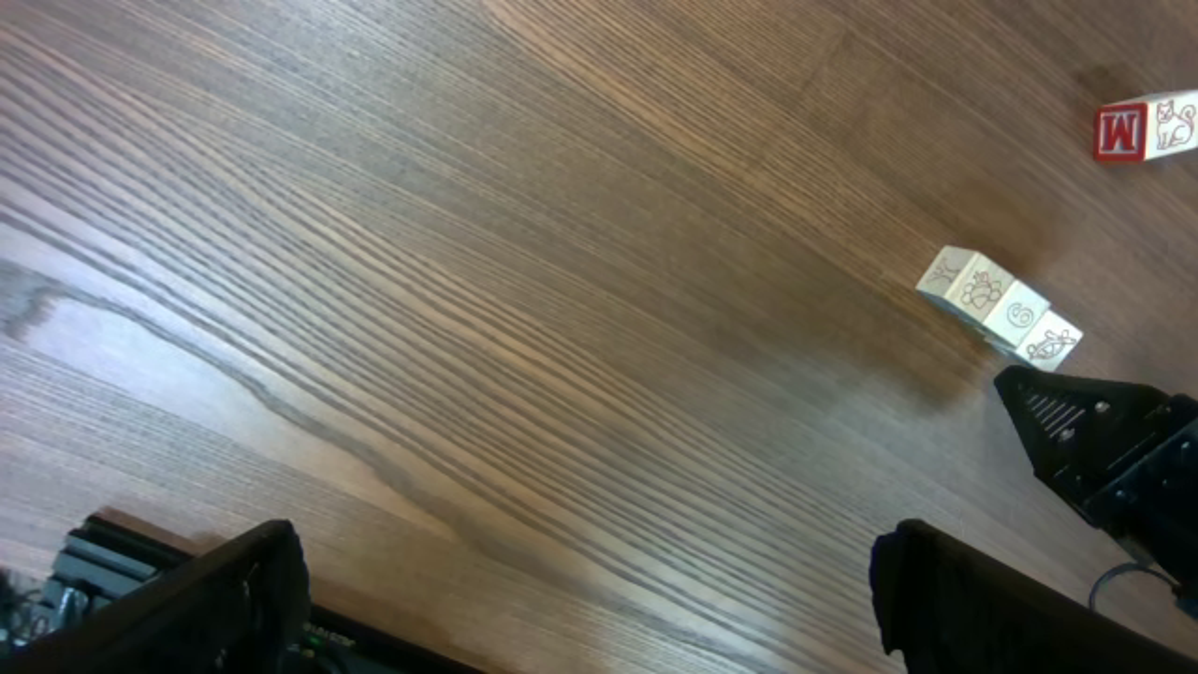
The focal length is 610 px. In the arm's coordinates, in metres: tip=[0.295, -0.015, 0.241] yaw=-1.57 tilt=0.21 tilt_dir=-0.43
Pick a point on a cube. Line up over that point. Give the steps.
Cube: pixel (1142, 124)
Spot straight below the gripper: (557, 282)
Gap right in the picture ≈ 0.309 m
Gap up in the picture ≈ 0.087 m
Picture right, in the arm's axes = (cos(yaw), sin(yaw)) = (cos(-1.57), sin(-1.57)) = (0.001, -1.000)
Picture up, in the arm's axes = (-sin(yaw), cos(yaw)) = (1.000, 0.001)
Move = gap right × picture right + gap up × picture up = 0.309 × (0.001, -1.000) + 0.087 × (1.000, 0.001) = (0.087, -0.309) m
Target = tip + move = (0.295, -0.015) + (0.087, -0.309) = (0.382, -0.324) m
Length of the move = √(0.087² + (-0.309)²) = 0.321 m
Lined up to begin with (within 0.02 m)? 0.321 ≥ 0.02, so no
